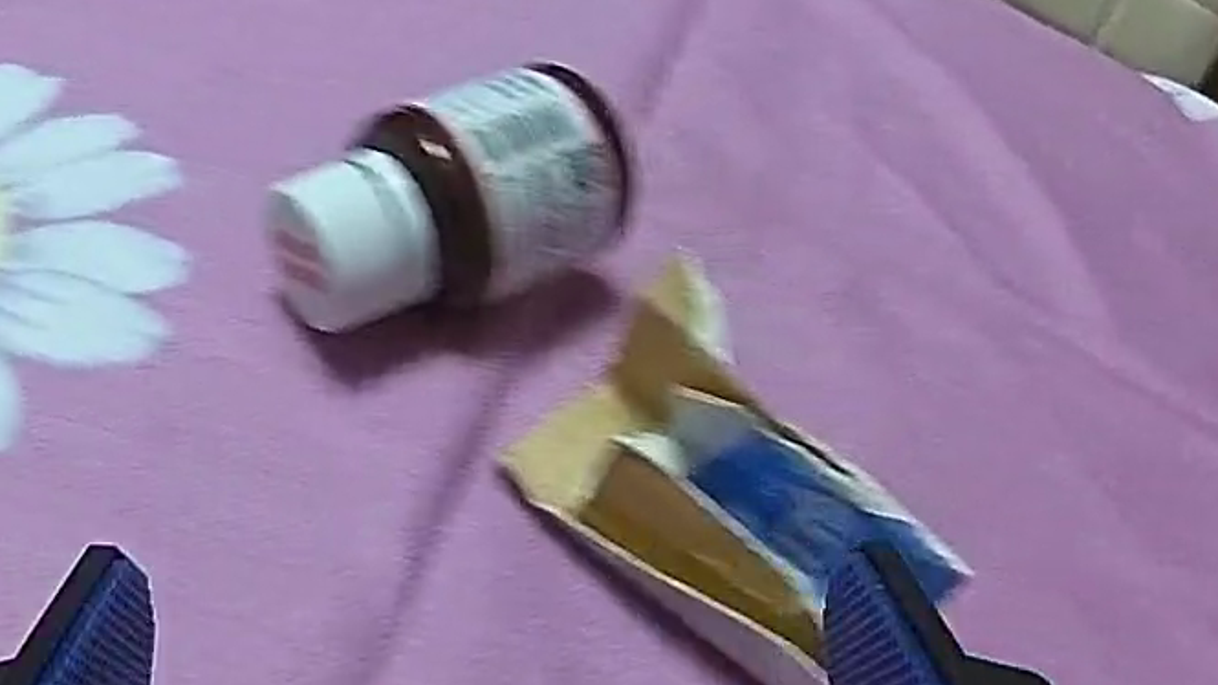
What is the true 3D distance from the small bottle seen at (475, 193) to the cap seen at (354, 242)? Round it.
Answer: Close to 1 inch.
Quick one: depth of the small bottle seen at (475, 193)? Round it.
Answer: Maybe 8 inches.
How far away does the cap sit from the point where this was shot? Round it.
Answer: That's 8 inches.
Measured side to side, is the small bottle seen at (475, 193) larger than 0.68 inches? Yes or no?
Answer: Yes
